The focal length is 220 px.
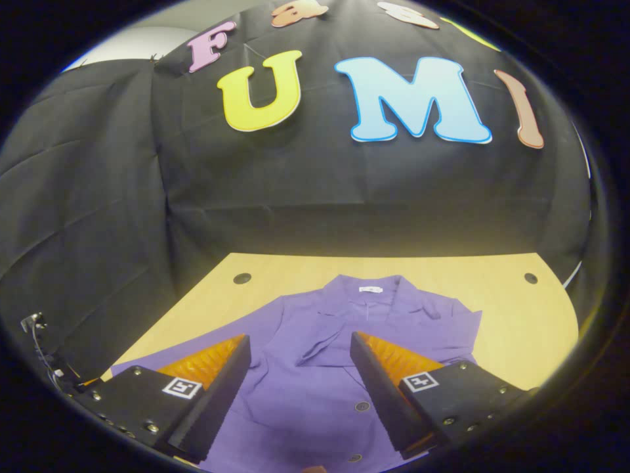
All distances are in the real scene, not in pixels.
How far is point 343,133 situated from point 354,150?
0.180 feet

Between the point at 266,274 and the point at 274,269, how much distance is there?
0.03 meters

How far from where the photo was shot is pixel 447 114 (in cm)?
32.7

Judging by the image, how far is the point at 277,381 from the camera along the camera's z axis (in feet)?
0.81

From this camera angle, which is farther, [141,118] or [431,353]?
[141,118]

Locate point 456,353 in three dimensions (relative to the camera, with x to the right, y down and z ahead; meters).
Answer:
(0.222, 0.197, 0.217)

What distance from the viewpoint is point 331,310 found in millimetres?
396

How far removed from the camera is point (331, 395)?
0.21 m

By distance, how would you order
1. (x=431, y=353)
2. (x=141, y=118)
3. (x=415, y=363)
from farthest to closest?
(x=141, y=118) → (x=431, y=353) → (x=415, y=363)

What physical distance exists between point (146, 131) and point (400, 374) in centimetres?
103.0

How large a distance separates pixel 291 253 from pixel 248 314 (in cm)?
28.7

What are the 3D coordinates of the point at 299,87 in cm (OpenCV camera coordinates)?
(-2.8, -43.5, 41.3)

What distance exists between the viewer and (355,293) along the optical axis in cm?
43.4

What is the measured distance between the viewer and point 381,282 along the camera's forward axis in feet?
1.49

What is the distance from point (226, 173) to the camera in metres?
0.59

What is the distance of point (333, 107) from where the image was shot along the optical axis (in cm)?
42.0

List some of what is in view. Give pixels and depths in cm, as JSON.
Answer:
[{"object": "garment", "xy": [328, 368], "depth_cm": 27.2}]

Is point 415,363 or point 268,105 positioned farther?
point 268,105
